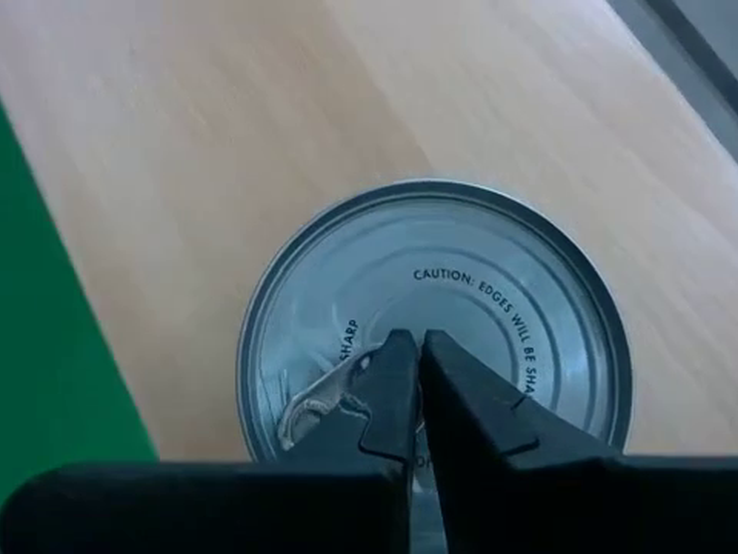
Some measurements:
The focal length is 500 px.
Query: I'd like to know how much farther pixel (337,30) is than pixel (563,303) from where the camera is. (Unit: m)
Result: 0.041
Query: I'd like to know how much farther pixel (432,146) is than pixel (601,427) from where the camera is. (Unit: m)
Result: 0.032
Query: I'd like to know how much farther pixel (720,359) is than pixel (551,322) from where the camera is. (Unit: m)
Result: 0.021
